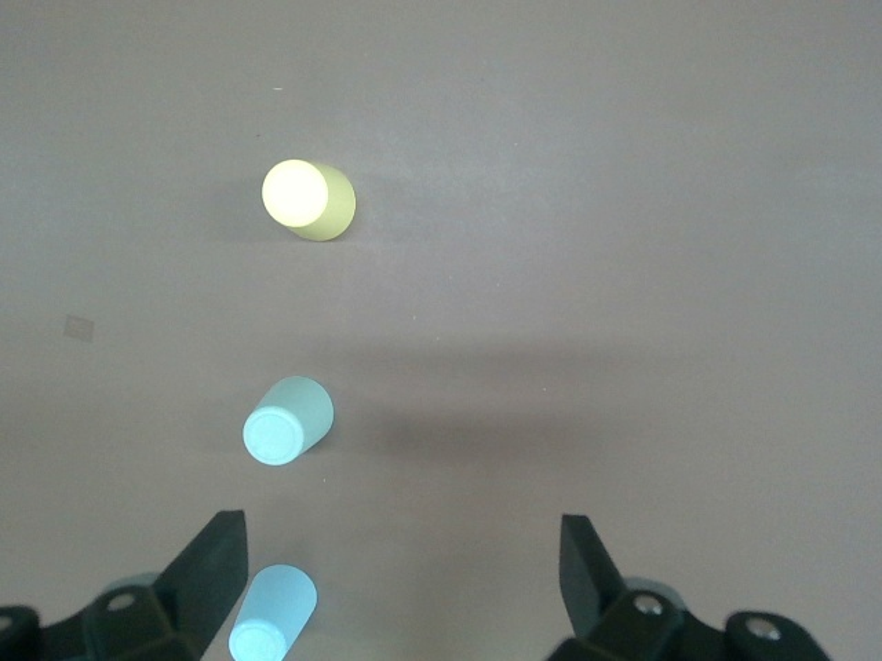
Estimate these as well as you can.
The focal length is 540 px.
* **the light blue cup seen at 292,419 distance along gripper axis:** 31.3 cm.
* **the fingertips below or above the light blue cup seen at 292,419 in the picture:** Below.
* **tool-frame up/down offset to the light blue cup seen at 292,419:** 5.5 cm down.
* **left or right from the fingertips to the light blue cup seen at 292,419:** Left.
